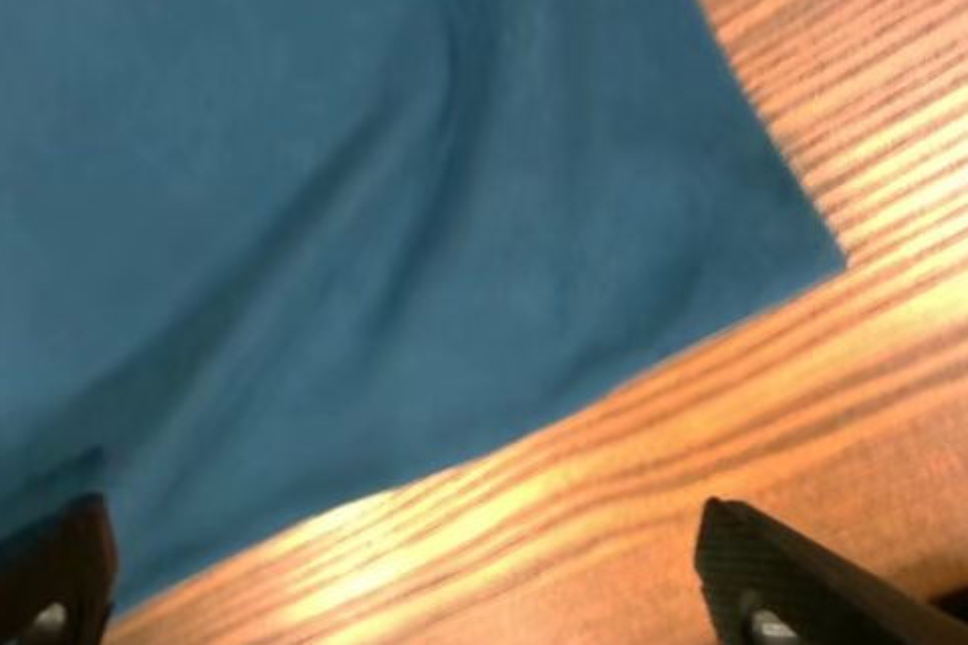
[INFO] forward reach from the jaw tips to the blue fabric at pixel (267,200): 0.14m
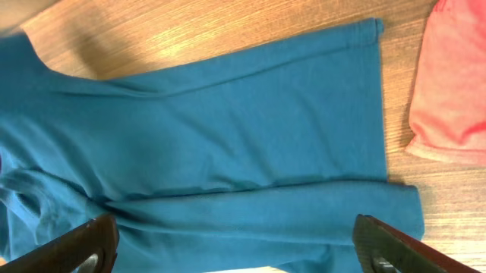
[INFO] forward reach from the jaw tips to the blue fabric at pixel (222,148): 0.24m
